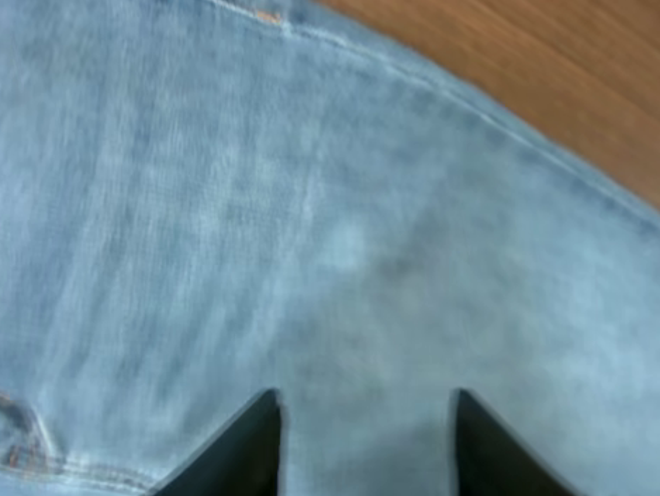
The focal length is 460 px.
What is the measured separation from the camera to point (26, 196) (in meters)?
0.190

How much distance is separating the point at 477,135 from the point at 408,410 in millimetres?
144

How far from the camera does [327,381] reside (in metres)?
0.228

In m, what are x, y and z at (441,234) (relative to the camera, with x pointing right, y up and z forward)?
(0.054, 0.006, 0.216)

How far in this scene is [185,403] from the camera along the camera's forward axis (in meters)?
0.221

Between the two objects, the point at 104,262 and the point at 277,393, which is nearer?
the point at 104,262

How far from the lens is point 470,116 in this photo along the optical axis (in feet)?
0.666

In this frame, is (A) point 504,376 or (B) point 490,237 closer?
(B) point 490,237

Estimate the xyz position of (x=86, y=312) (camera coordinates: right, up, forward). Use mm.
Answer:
(-103, -27, 204)

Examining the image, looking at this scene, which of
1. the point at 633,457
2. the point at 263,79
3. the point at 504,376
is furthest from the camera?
the point at 633,457

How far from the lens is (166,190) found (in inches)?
7.71

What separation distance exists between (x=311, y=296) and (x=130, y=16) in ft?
0.439

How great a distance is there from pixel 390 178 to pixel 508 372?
12.7 cm

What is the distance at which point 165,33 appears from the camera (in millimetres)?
181

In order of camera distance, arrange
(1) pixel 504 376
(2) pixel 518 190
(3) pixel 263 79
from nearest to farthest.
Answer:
(3) pixel 263 79, (2) pixel 518 190, (1) pixel 504 376

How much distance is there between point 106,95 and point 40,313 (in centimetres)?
9.5

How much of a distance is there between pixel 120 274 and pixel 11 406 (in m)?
0.077

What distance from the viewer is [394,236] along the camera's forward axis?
0.213 metres

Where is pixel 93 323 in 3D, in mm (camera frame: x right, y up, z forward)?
(-101, -33, 206)

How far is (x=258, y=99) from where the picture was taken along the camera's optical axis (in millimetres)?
191

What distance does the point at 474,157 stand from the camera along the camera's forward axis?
0.208 metres

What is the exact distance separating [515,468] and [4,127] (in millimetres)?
207

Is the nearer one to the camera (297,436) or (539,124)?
(539,124)
